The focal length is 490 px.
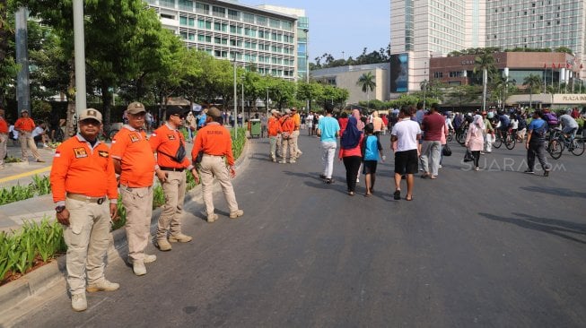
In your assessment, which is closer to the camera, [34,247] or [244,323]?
[244,323]

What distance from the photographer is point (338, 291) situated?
181 inches

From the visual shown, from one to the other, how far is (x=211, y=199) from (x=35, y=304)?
3525 mm

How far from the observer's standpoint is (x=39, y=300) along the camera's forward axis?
4586mm

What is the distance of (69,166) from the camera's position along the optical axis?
429cm

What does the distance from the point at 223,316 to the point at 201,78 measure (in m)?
53.0

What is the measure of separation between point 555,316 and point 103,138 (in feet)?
64.4

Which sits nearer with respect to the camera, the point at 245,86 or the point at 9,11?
the point at 9,11

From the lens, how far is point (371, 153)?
10.0 meters

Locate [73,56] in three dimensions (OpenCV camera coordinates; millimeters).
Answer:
(-8785, -4321, 19422)

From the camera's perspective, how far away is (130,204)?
5.26 meters

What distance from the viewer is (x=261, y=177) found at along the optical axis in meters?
12.8

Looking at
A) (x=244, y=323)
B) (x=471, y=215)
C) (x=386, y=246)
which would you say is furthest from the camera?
(x=471, y=215)

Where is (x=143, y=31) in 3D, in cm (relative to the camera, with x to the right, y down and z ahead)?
(-668, -590, 2166)

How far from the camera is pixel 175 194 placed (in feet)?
20.0

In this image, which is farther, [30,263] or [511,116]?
[511,116]

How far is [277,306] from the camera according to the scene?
4.27 metres

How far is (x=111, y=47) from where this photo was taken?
19750 millimetres

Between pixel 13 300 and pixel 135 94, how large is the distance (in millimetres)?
42672

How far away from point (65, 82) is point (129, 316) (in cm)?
3375

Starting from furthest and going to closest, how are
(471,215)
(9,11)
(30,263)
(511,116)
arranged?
(511,116) > (9,11) > (471,215) > (30,263)

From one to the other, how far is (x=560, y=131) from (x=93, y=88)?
108ft

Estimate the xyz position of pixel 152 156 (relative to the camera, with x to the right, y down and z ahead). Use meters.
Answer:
(-1.54, -0.08, 5.33)
